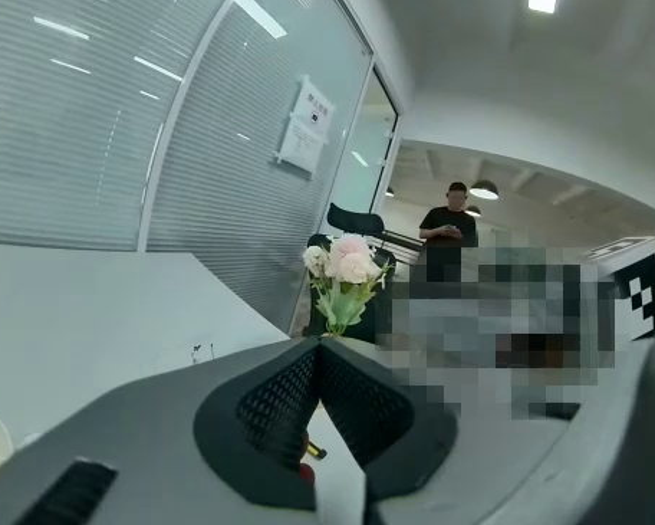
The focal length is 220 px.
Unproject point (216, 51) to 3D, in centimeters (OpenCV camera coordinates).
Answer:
(-43.1, -78.3, 52.8)

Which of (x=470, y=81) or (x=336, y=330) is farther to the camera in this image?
(x=470, y=81)

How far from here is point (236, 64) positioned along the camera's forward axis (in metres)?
0.614

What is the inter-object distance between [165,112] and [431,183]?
17.050 ft

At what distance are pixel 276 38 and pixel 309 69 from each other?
26.9 centimetres

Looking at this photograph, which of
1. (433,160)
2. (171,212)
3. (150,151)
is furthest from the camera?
(433,160)

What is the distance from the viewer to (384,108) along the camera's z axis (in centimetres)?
180.3

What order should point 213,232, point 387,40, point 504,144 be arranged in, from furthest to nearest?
point 504,144 → point 387,40 → point 213,232

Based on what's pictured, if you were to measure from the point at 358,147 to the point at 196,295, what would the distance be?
166.0 centimetres

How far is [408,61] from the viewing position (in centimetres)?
169.1

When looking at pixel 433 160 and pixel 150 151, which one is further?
pixel 433 160

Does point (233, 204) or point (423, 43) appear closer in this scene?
point (233, 204)

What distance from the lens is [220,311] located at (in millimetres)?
541

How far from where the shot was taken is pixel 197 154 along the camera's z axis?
692 mm

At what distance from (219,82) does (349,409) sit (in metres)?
1.011

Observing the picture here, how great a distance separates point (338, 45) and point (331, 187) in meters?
0.976

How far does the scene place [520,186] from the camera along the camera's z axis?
397.9 cm

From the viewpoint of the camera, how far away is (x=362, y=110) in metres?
1.513

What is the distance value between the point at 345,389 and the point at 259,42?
1.171 m

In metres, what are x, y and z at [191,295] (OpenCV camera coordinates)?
(-0.375, 0.102, 0.552)

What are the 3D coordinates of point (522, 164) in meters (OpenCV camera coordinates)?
(2.143, -0.972, 1.739)

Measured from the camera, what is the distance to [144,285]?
0.492 meters

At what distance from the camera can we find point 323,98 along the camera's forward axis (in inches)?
41.45
